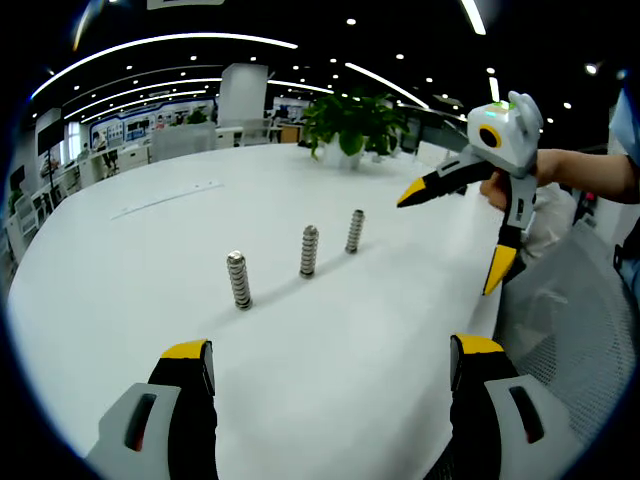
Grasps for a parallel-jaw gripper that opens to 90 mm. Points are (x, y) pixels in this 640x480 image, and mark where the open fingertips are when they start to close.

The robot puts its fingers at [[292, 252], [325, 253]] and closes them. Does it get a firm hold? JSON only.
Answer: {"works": true}

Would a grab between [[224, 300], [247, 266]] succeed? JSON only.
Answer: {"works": true}

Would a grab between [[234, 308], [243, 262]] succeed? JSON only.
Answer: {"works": true}

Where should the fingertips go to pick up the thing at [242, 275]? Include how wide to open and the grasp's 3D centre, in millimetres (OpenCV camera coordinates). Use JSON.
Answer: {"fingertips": [[220, 286], [259, 279]], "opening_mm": 37, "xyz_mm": [-77, 35, 171]}

